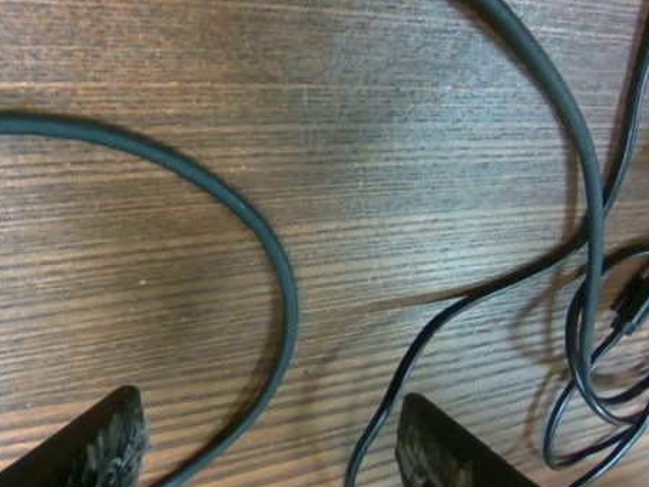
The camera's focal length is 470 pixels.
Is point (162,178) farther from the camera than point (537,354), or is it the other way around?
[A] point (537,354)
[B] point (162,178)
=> [A]
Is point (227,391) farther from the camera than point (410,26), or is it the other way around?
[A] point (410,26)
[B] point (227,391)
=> [B]
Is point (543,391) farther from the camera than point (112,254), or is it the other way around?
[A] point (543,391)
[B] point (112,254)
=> [A]
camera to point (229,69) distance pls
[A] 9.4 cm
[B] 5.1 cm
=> [A]
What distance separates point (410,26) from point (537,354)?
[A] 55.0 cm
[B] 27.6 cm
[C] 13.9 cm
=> [C]
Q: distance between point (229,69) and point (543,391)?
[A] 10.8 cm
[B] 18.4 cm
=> [B]
